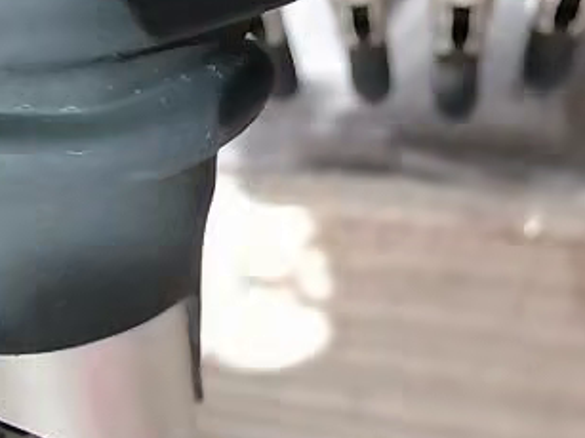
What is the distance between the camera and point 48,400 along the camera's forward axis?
0.259 feet

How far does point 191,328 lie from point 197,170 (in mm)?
26

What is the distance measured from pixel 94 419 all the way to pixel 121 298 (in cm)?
1.9

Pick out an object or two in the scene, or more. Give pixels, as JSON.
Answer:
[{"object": "wicker", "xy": [555, 385]}]

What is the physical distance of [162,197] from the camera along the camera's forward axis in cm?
7.0

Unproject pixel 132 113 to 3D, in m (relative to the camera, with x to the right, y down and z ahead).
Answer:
(-0.015, -0.010, 0.062)

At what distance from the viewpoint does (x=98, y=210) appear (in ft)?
0.22

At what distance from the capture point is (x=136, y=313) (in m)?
0.08

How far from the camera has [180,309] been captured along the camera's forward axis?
82 mm

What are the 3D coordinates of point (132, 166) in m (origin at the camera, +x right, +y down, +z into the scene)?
(-0.016, -0.005, 0.064)

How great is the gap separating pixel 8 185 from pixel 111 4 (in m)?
0.02

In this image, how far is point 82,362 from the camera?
0.253 ft

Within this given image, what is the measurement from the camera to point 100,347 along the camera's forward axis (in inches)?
3.02

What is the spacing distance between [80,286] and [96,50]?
0.03 metres

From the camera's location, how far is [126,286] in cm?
7.4
